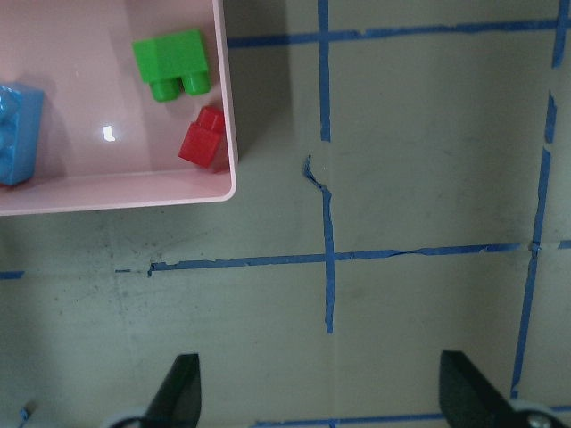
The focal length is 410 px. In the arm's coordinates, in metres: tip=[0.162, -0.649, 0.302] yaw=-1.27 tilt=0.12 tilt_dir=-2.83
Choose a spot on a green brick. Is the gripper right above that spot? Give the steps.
Green brick: at (171, 60)
Where the gripper would land: (297, 201)
Error right in the picture ≈ -0.115 m
Error up in the picture ≈ 0.146 m
Picture right, in the arm's axes = (cos(yaw), sin(yaw)) = (cos(-1.27), sin(-1.27)) = (0.296, -0.955)
Picture up, in the arm's axes = (-sin(yaw), cos(yaw)) = (0.955, 0.296)
Move = error right × picture right + error up × picture up = -0.115 × (0.296, -0.955) + 0.146 × (0.955, 0.296) = (0.105, 0.153) m
New position = tip + move = (0.162, -0.649) + (0.105, 0.153) = (0.267, -0.496) m
Length of the move = √(0.105² + 0.153²) = 0.186 m
Lined up (within 0.02 m)? 0.186 ≥ 0.02, so no
